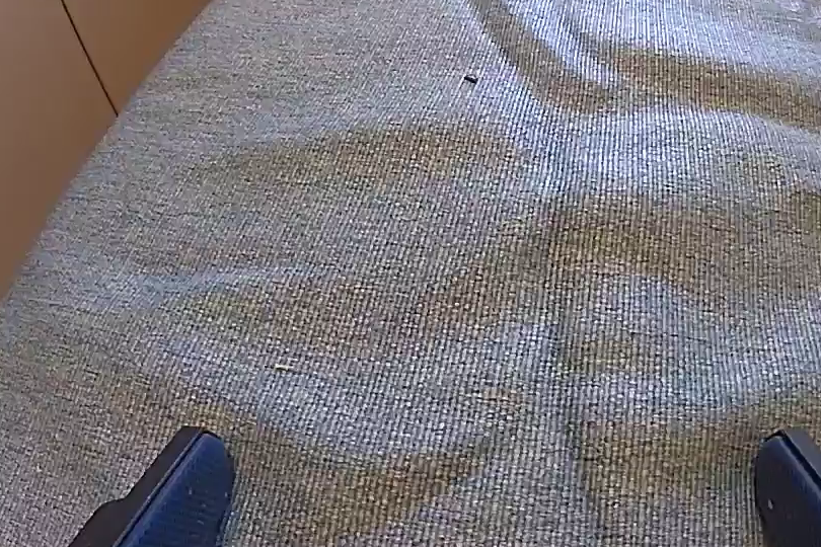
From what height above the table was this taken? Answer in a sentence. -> It's 0.113 m up.
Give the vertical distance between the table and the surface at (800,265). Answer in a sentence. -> Its height is 0.000 m.
